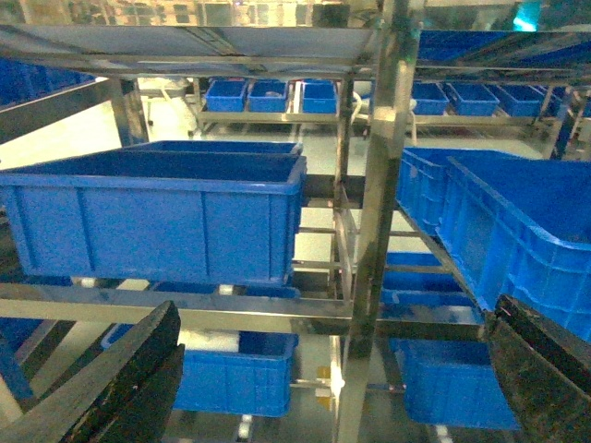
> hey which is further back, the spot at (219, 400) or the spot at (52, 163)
The spot at (219, 400)
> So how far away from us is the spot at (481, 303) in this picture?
54.3 cm
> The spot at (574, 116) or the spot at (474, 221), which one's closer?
The spot at (474, 221)
